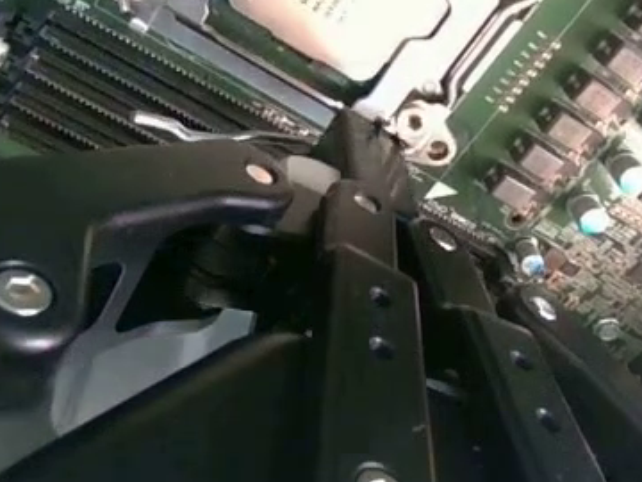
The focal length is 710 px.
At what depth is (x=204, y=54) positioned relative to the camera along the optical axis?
0.546ft

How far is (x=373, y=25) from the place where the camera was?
0.157 metres

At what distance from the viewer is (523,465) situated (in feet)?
0.254

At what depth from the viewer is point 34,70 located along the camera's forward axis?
16.4cm

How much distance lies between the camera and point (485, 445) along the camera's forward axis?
8.5cm

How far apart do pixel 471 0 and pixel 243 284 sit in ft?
0.288

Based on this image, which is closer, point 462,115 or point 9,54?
point 9,54

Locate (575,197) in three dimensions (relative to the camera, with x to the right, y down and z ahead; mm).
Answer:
(69, -12, 193)

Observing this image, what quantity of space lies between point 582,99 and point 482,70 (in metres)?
0.025

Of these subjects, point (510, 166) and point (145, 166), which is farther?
point (510, 166)

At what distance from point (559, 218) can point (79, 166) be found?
0.144 m

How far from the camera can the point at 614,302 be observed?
21.5 cm

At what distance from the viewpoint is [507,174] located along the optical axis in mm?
182

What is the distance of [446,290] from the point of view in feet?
0.362

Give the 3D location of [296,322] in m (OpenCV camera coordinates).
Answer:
(-0.003, 0.011, 0.100)

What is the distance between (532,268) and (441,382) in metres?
0.110

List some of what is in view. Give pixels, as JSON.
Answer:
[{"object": "thin wire lever", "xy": [170, 127]}]

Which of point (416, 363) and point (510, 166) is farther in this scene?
point (510, 166)
